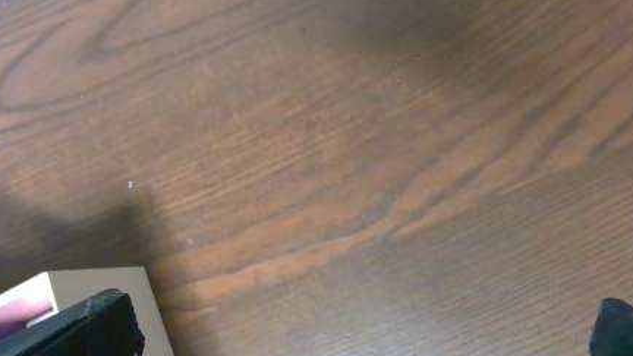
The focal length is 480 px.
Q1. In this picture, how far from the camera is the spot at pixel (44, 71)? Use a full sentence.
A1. The camera sees the spot at pixel (44, 71) at a depth of 436 mm.

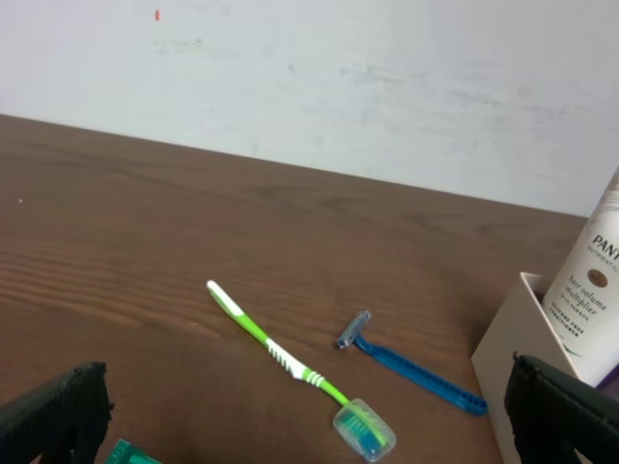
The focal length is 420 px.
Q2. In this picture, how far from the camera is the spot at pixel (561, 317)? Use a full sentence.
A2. The camera sees the spot at pixel (561, 317) at a depth of 263 mm.

